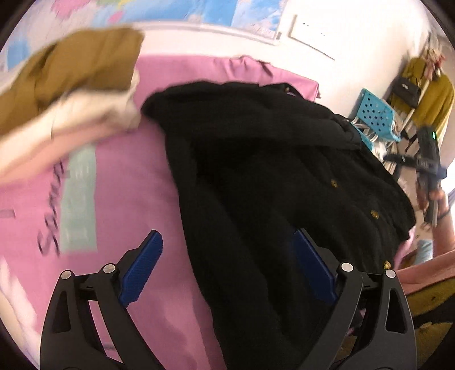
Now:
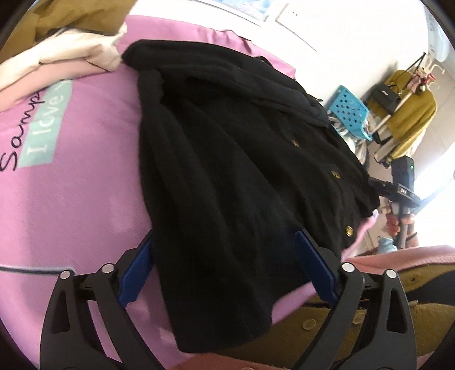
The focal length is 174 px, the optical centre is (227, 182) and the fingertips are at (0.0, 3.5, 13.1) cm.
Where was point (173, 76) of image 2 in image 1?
[202, 141]
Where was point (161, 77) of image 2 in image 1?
[191, 146]
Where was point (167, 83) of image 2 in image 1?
[199, 147]
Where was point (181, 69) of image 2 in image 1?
[209, 130]
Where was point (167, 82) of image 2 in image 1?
[198, 146]
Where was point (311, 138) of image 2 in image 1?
[349, 174]
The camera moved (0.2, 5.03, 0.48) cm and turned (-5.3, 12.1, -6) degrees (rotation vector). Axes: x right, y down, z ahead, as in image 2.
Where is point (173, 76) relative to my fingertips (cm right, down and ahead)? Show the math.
Same point in image 1: (202, 141)
Lens distortion: too large to triangulate
Depth ≈ 16.2 cm
Right of the camera ≈ -6.1 cm
Down from the camera ≈ -11.9 cm
Offset = (right, down, depth) - fingertips = (-6.1, -11.9, 16.2) - (0.0, 3.5, 13.1) = (-6.1, -15.4, 3.1) cm
Is that point where the fingertips would close? no
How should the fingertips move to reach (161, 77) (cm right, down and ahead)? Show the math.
Same point in image 1: (191, 146)
Lens distortion: too large to triangulate
Depth ≈ 15.9 cm
Right of the camera ≈ -7.3 cm
Down from the camera ≈ -11.8 cm
Offset = (right, down, depth) - fingertips = (-7.3, -11.8, 15.9) - (0.0, 3.5, 13.1) = (-7.3, -15.3, 2.8) cm
Is that point where the fingertips would close? no
